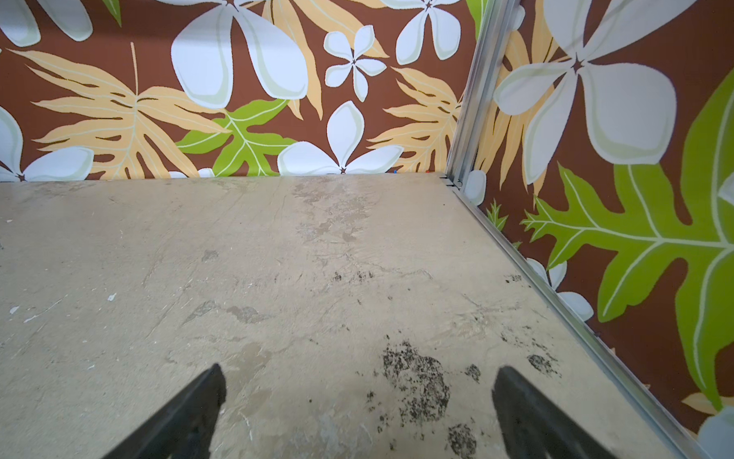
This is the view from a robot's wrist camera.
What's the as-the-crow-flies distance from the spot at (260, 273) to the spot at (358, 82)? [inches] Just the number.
12.7
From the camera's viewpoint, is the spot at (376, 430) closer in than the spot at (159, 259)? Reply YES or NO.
YES
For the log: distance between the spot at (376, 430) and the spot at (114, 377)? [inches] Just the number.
7.5
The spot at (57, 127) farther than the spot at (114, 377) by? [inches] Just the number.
7.5
